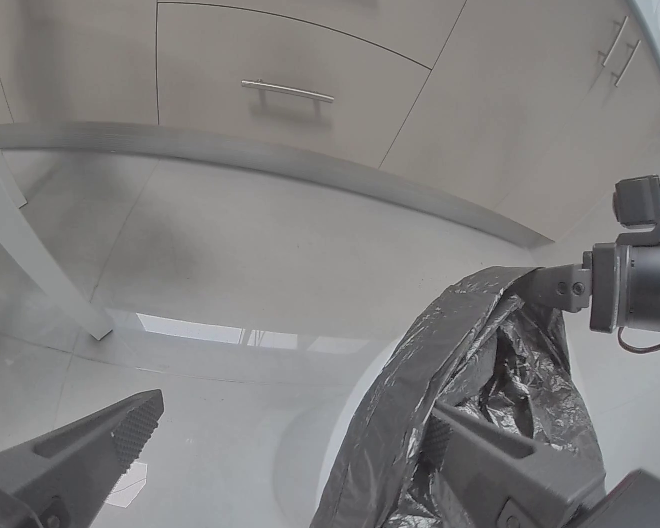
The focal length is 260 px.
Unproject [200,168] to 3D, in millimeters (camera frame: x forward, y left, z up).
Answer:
(518, 287, 221)

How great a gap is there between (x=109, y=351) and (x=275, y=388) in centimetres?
23.2

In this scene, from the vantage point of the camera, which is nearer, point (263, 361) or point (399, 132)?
point (263, 361)

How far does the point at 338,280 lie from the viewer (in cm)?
47.4

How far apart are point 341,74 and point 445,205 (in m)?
0.49

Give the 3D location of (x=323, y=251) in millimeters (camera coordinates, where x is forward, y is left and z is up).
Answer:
(503, 12, 25)

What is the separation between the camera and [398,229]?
0.64 m

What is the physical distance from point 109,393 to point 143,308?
0.13 m

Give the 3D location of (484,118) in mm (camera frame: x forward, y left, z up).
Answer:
(460, -324, 291)

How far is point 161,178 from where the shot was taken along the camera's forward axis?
45.7 centimetres

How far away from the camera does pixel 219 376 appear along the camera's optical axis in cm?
30.0

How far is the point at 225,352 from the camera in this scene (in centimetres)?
32.2

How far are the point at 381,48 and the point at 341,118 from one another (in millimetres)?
141

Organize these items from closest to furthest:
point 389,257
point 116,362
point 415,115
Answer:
point 116,362 → point 415,115 → point 389,257

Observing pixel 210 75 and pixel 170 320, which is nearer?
pixel 170 320

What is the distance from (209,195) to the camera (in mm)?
478

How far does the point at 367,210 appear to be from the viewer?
0.64 meters

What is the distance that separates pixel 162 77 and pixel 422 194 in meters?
0.65

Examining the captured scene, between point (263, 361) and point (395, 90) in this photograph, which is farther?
point (395, 90)

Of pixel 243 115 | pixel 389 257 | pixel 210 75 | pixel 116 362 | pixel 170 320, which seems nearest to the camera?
pixel 116 362

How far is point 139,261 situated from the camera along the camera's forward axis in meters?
0.34

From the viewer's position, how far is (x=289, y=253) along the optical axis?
467 millimetres

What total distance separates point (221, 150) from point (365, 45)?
0.36 metres
